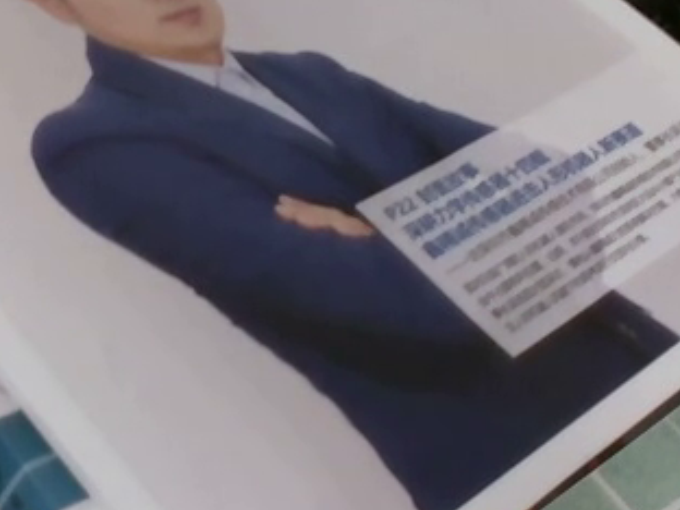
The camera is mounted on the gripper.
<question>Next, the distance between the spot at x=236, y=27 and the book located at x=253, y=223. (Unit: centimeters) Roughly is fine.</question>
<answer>6 centimetres</answer>
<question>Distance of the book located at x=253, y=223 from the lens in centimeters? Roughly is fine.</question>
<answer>27 centimetres</answer>
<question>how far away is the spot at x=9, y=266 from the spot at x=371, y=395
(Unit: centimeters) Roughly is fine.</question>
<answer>7 centimetres</answer>
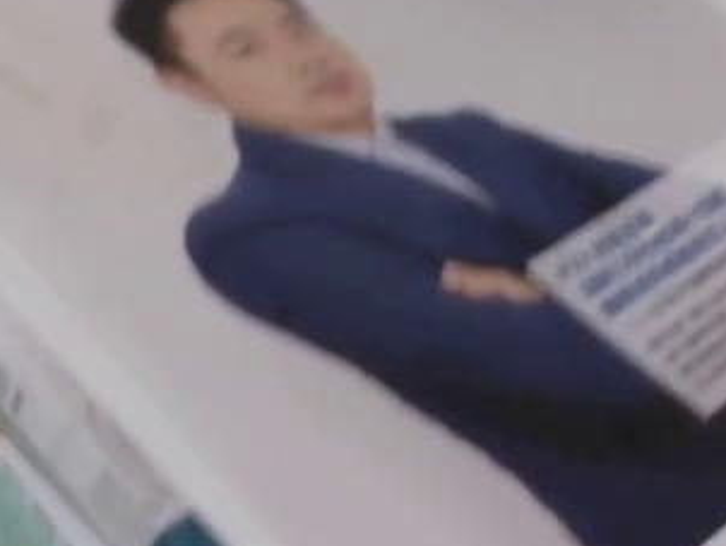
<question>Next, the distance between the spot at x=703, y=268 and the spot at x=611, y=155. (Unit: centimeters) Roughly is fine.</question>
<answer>4 centimetres</answer>
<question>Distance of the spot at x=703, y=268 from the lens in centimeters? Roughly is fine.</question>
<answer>30 centimetres</answer>
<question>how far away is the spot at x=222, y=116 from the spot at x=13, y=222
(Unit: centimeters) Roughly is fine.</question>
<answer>5 centimetres</answer>
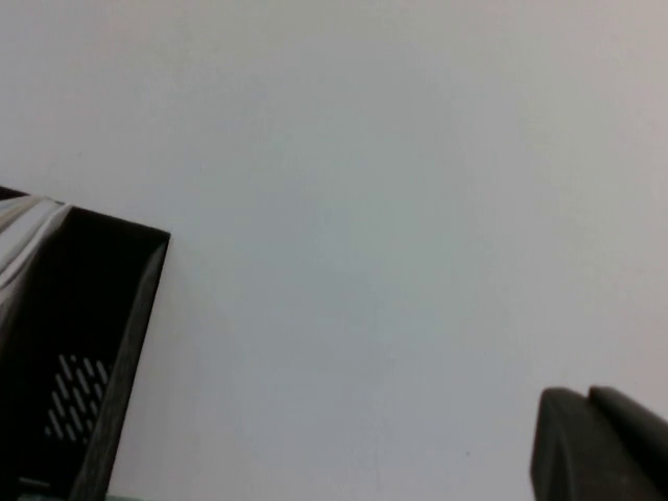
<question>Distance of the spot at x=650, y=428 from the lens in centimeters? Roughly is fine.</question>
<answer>10 centimetres</answer>
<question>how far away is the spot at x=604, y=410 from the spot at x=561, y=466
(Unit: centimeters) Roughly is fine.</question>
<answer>1 centimetre</answer>
